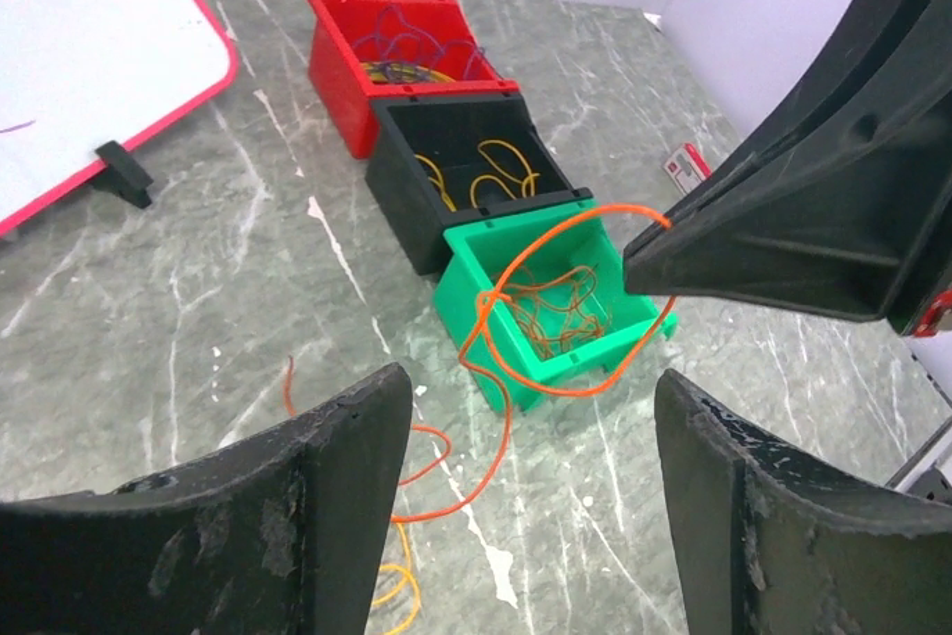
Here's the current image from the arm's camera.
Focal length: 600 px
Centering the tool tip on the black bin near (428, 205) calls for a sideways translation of 8.2 cm to the left.
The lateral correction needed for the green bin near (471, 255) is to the left.
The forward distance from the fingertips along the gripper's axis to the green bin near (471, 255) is 19.2 cm.
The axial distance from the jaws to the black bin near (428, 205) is 22.6 cm.
